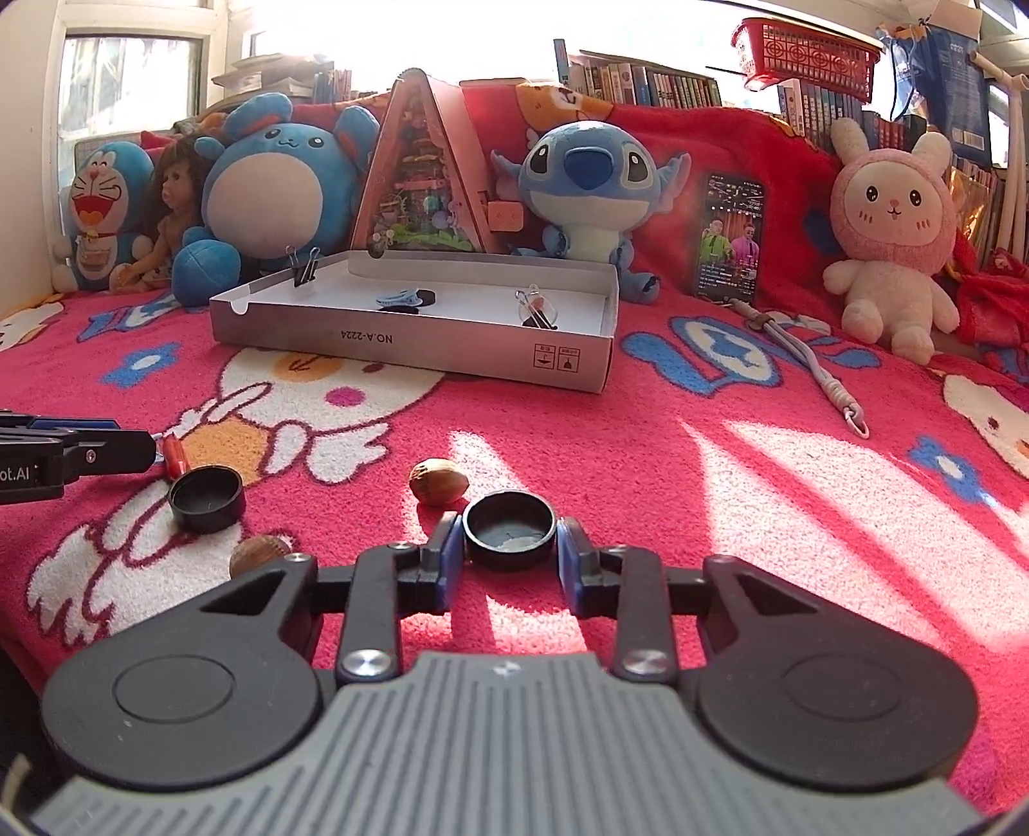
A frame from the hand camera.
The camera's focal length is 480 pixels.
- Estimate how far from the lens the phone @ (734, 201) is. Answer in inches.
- 18.8 in.
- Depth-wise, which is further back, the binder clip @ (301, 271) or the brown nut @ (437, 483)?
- The binder clip.
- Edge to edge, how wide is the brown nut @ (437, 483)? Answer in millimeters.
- 21 mm.
